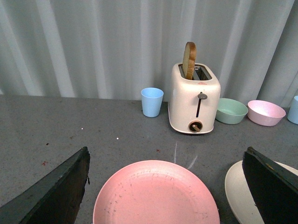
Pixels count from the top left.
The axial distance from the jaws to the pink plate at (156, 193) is 18.5 centimeters.
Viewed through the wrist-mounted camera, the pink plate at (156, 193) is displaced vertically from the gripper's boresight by 27.8 centimeters down.
